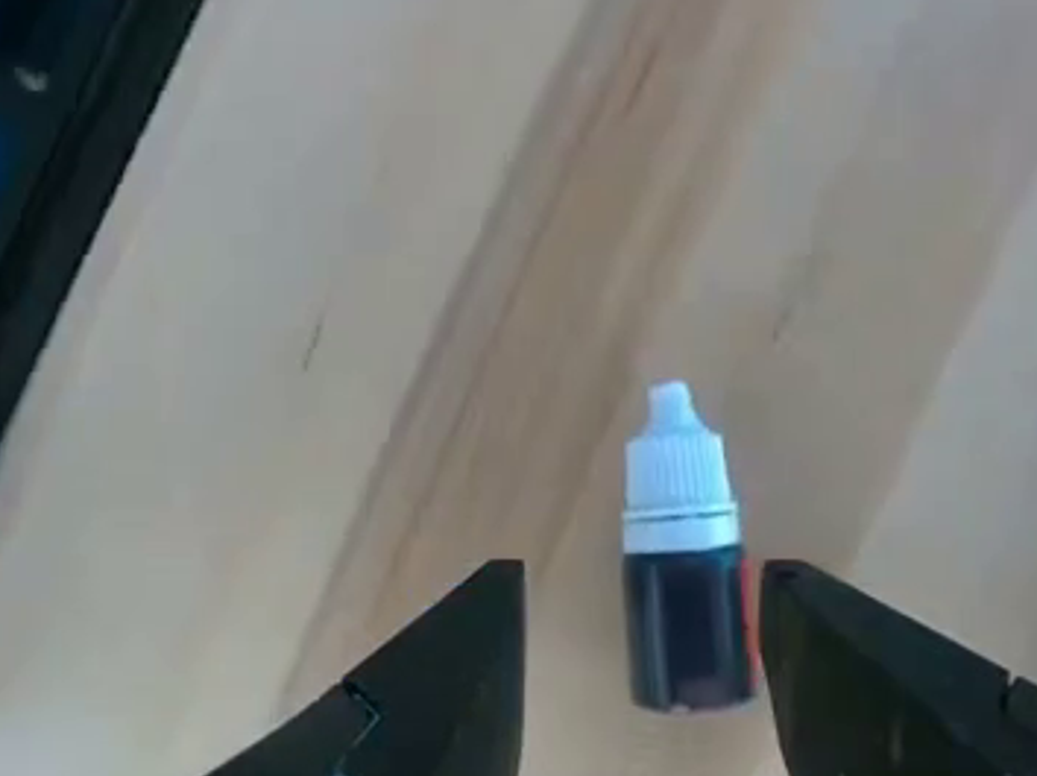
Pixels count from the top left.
How far is the white cap at [678, 502] from where the picture was taken, in cm? No need to be exact. Leave out the unit. Answer: 13
